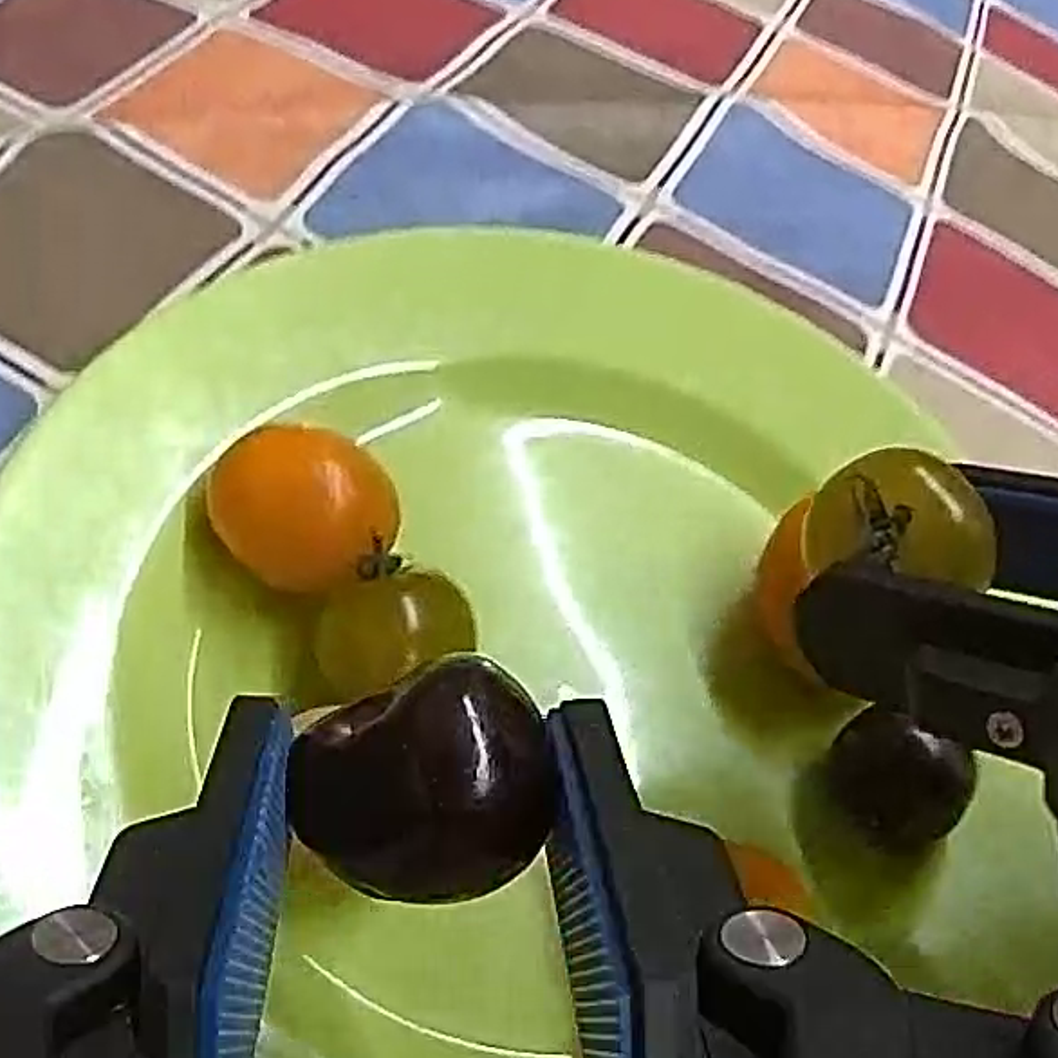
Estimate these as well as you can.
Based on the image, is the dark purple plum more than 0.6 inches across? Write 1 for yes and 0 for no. 1
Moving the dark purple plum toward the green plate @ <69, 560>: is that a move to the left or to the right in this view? Left
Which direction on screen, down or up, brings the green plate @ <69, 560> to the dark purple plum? Down
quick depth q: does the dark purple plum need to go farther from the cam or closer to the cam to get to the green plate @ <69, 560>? Farther
